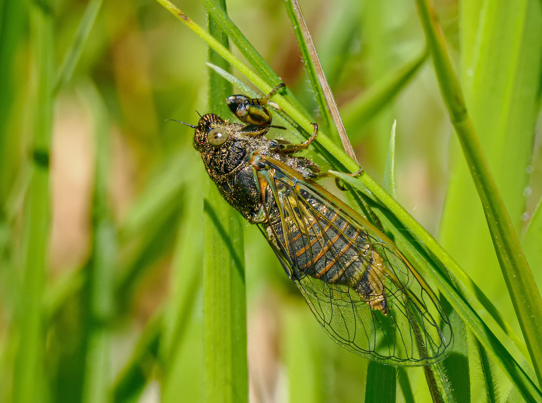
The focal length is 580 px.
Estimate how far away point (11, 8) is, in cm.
4.4
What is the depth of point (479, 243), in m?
0.038
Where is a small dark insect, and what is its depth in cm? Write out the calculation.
Location: (323, 241)
Edge pixels: (208, 113), (432, 363)
Apparent size = √((432 − 208)² + (363 − 113)²) = 336 px
True size ≈ 2.3 cm
Depth = focal length × true size / apparent size = 580 × 2.3 / 336 = 4.0 cm
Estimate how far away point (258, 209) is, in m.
0.042
